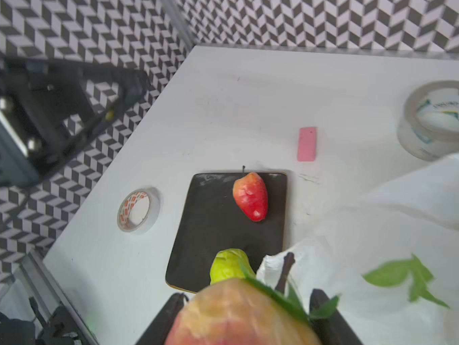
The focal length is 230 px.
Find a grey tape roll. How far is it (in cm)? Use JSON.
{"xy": [426, 141], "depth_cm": 30.3}
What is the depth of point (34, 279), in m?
0.514
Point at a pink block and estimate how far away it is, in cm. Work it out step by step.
Pixel: (307, 131)
Edges: (305, 161), (308, 127)
Size in pixels = √((308 - 305)² + (161 - 127)²) = 34 px
Physical size ≈ 6.6 cm
Depth = focal length · physical size / size in pixels = 230 · 6.6 / 34 = 44.6 cm
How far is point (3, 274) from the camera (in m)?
0.557
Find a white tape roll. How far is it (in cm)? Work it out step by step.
Pixel: (139, 209)
Edges: (134, 233), (142, 188)
Size in pixels = √((142 - 134)² + (233 - 188)²) = 46 px
Physical size ≈ 9.1 cm
Depth = focal length · physical size / size in pixels = 230 · 9.1 / 46 = 45.5 cm
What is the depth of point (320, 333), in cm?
7.3
